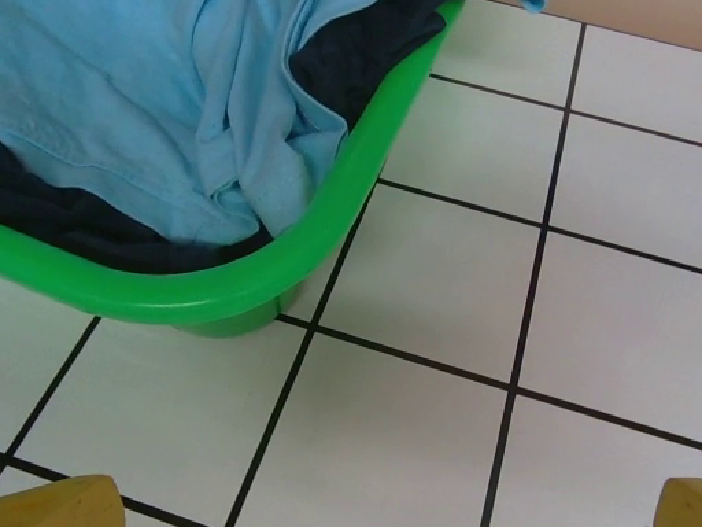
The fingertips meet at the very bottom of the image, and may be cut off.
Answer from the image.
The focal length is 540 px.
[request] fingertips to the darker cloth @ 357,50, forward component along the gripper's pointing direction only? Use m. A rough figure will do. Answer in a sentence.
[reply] Moving straight along its axis, the tool tip reaches the level of the darker cloth @ 357,50 after 0.16 meters.
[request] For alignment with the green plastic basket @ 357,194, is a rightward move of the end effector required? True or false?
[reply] false
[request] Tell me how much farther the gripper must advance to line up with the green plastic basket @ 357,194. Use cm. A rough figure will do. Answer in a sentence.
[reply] The green plastic basket @ 357,194 lies ahead of the gripper tips, along the gripper axis, by 11 centimeters.
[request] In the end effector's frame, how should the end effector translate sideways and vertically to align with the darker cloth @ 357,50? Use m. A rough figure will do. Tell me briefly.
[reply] Go 0.01 meters left and 0.07 meters up.
